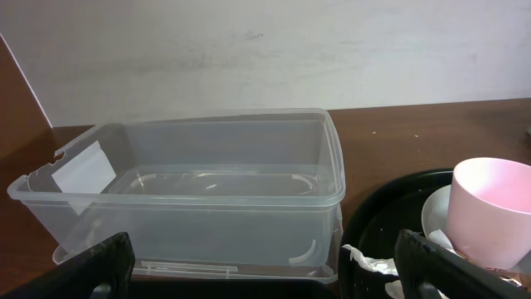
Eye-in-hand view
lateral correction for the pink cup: right
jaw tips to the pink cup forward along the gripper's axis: 4 inches
